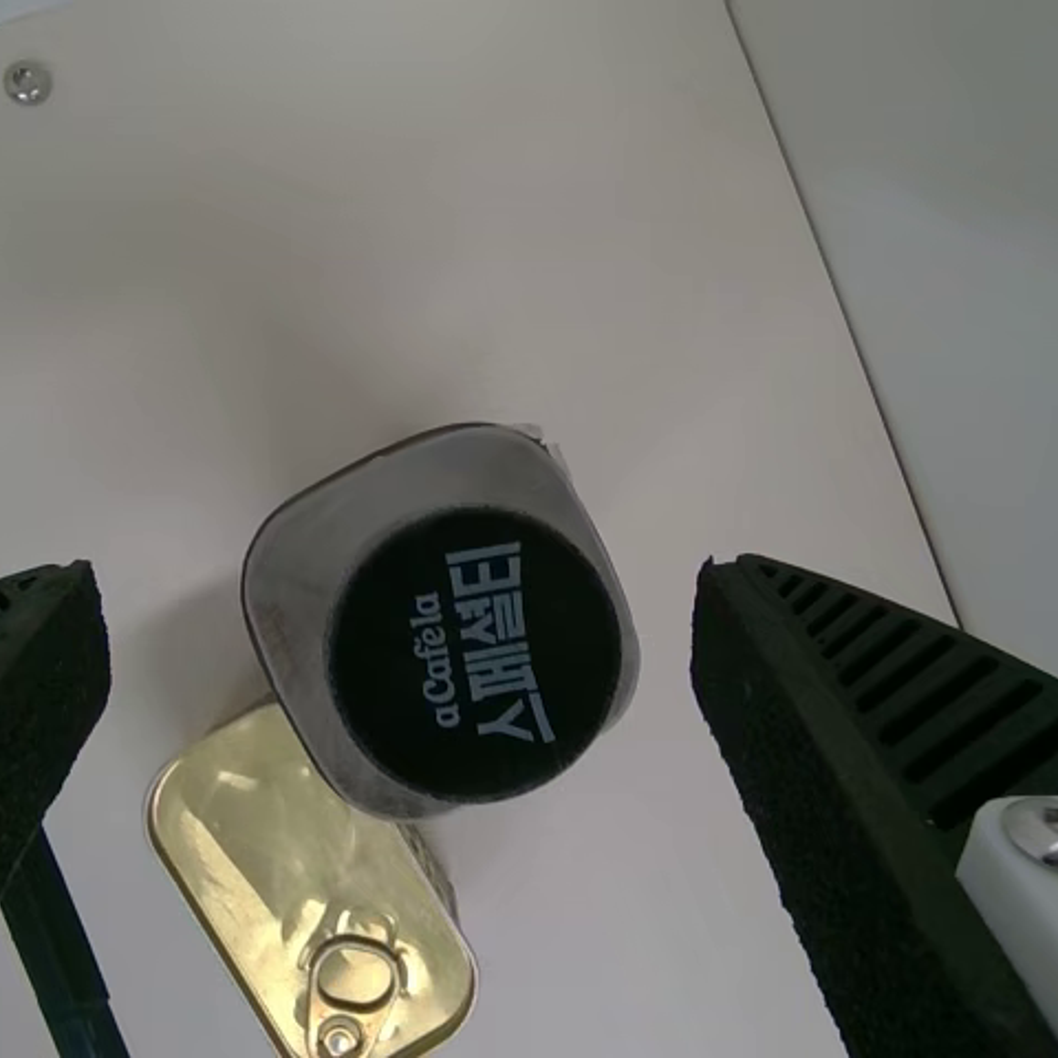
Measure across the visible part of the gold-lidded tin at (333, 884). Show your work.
Actual span ≈ 5.8 cm
Edge pixels: (220, 953), (414, 835)
Span in the image = √((414 - 220)² + (953 - 835)²) = 227 px
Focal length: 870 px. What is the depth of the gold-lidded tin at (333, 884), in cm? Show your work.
Depth = focal length × actual span / span in the image = 870 × 5.8 / 227 = 22.2 cm
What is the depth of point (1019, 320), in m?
0.23
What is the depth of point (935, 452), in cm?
28.4
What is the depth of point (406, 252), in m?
0.28
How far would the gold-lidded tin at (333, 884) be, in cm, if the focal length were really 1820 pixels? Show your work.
Depth = focal length × actual span / span in the image = 1820 × 5.8 / 227 = 46.5 cm
